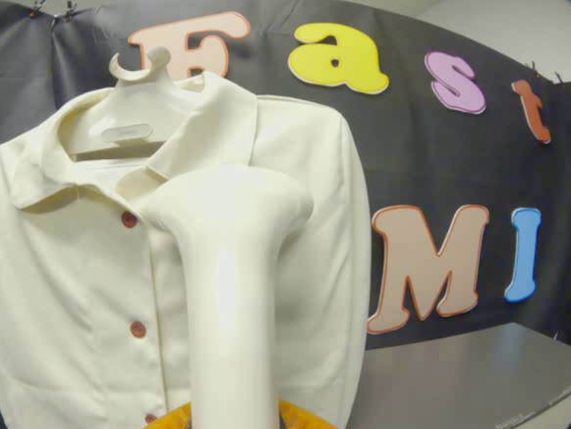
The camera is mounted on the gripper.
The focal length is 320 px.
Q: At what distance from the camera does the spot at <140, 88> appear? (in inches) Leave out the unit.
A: 10.6
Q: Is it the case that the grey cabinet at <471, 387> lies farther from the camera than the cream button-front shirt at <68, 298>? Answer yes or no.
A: Yes.
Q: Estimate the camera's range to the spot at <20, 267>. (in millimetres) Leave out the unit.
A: 211
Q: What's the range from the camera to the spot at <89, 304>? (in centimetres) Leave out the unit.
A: 21.7
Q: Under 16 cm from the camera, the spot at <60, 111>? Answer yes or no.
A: No.
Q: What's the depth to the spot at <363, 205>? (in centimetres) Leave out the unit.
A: 29.4
